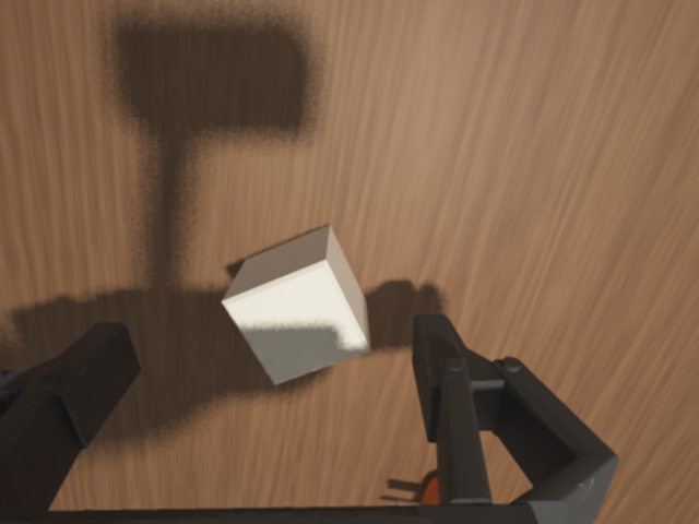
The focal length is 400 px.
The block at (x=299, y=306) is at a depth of 4.9 in.
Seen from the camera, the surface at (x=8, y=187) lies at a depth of 5.7 in.
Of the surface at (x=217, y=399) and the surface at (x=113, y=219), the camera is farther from the surface at (x=217, y=399).
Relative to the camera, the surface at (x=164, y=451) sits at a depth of 7.8 in.
